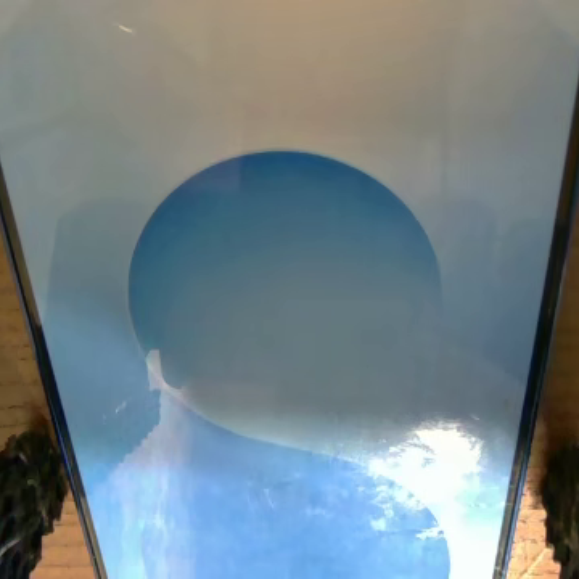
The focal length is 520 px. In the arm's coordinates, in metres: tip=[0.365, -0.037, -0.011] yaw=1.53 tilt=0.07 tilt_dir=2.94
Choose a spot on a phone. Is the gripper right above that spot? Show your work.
Phone: at (283, 168)
Where the gripper would land: (297, 474)
Error right in the image ≈ -0.002 m
Error up in the image ≈ 0.057 m
Image right, in the arm's axes = (cos(yaw), sin(yaw)) = (cos(1.53), sin(1.53)) = (0.041, 0.999)
Image up, in the arm's axes = (-sin(yaw), cos(yaw)) = (-0.999, 0.041)
Move = error right * image right + error up * image up = -0.002 * (0.041, 0.999) + 0.057 * (-0.999, 0.041) = (-0.057, 0.000) m
New position = tip + move = (0.365, -0.037) + (-0.057, 0.000) = (0.308, -0.037) m
Distance to move = sqrt((-0.057)^2 + 0.000^2) = 0.057 m
Lined up (within 0.02 m)? 0.057 >= 0.02, so no
